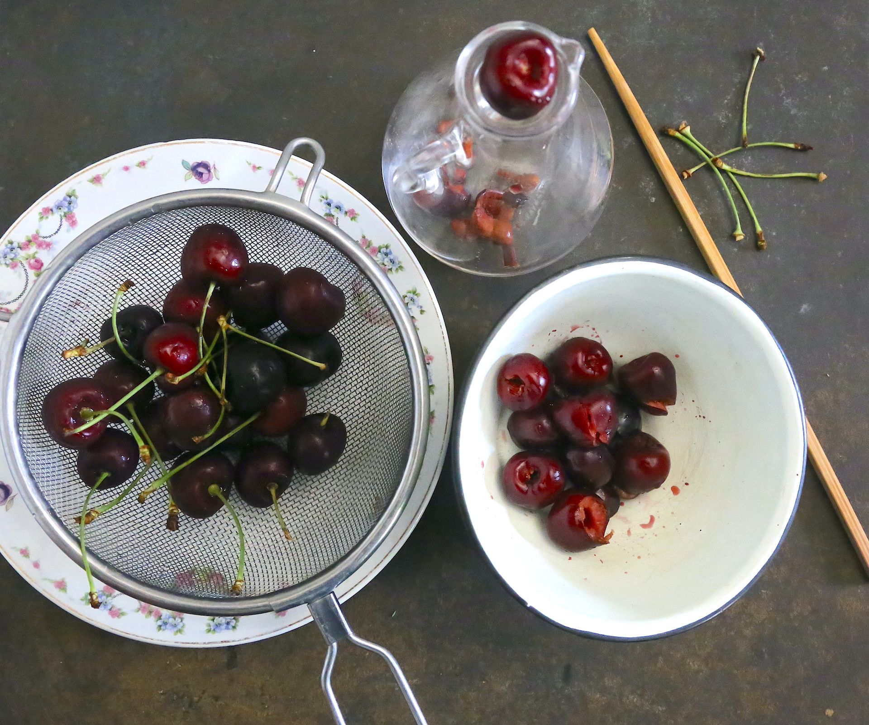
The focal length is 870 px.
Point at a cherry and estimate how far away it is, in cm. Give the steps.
Pixel: (520, 75)
Edge pixels: (506, 116), (534, 32)
Apparent span = √((534 - 506)² + (116 - 32)²) = 89 px
Physical span ≈ 2.8 cm
Depth = focal length × physical span / apparent span = 870 × 2.8 / 89 = 27.4 cm
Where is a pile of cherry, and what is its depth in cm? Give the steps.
Pixel: (206, 389)
Edge pixels: (76, 519), (323, 276)
Apparent span = √((323 - 76)² + (519 - 276)²) = 346 px
Physical span ≈ 12.7 cm
Depth = focal length × physical span / apparent span = 870 × 12.7 / 346 = 31.9 cm
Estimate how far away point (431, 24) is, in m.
0.378
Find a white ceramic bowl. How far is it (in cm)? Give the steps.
Pixel: (698, 433)
Edge pixels: (619, 636), (674, 266)
Apparent span = √((674 - 619)² + (636 - 266)²) = 374 px
Physical span ≈ 14.1 cm
Depth = focal length × physical span / apparent span = 870 × 14.1 / 374 = 32.8 cm
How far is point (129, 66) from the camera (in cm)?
37.6
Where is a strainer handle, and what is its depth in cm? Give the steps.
Pixel: (344, 632)
Edge pixels: (309, 604), (417, 724)
Apparent span = √((417 - 309)² + (724 - 604)²) = 161 px
Physical span ≈ 5.7 cm
Depth = focal length × physical span / apparent span = 870 × 5.7 / 161 = 30.8 cm
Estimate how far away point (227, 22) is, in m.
0.377
